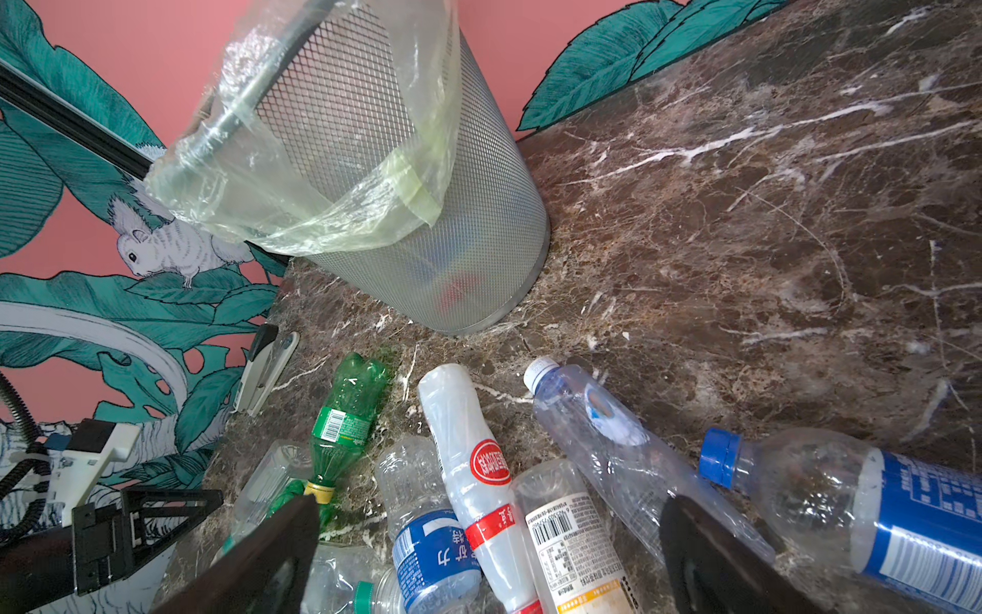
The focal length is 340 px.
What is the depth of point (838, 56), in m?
0.309
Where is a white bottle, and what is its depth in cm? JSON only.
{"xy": [578, 559], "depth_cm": 21.1}
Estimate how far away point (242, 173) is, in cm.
19.4
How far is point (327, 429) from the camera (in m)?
0.392
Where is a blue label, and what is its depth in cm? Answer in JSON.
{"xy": [431, 551], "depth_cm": 26.1}
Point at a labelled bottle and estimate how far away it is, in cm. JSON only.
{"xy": [881, 512], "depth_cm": 15.2}
